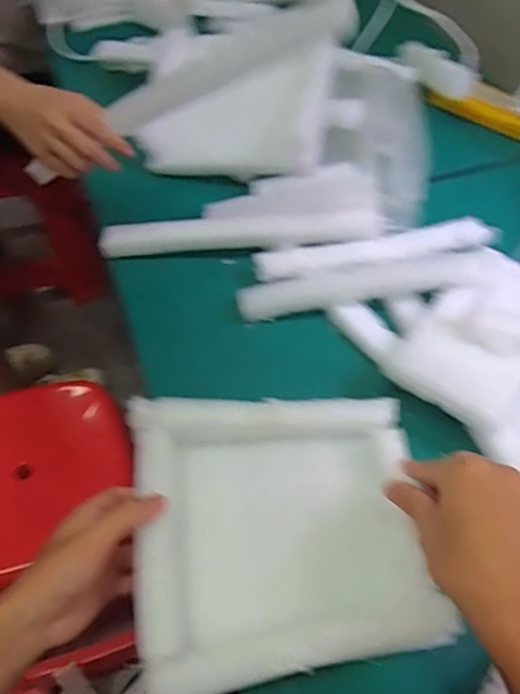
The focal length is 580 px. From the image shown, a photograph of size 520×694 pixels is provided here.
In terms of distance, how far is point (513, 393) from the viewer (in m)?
0.50

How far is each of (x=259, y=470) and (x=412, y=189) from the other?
416mm

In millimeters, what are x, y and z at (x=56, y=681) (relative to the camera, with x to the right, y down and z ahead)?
(-373, 614, 1011)

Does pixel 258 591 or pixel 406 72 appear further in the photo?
pixel 406 72

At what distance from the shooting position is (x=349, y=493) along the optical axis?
0.45 metres

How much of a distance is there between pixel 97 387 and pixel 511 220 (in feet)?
2.10

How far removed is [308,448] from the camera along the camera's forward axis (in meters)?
0.47

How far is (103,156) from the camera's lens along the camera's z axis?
53.6 cm

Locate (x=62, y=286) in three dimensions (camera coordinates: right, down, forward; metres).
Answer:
(-0.562, -0.169, 1.628)

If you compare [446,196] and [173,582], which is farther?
[446,196]

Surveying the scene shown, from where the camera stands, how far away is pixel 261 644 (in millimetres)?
364

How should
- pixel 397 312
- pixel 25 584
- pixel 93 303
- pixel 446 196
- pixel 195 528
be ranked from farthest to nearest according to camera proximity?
pixel 93 303 → pixel 446 196 → pixel 397 312 → pixel 195 528 → pixel 25 584

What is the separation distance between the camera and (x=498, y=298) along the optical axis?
0.56m

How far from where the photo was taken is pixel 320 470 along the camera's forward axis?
459 mm

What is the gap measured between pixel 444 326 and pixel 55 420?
0.59 m

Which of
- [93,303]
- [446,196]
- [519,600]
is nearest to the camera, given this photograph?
[519,600]

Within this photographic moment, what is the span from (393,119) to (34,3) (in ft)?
2.37

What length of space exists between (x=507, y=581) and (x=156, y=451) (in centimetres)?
25.0

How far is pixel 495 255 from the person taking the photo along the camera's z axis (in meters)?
0.60

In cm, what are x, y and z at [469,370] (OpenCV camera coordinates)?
(17.8, 2.1, 50.5)

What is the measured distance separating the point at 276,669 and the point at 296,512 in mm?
120

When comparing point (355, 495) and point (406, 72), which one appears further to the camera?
point (406, 72)

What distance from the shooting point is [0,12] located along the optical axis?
1.01 meters
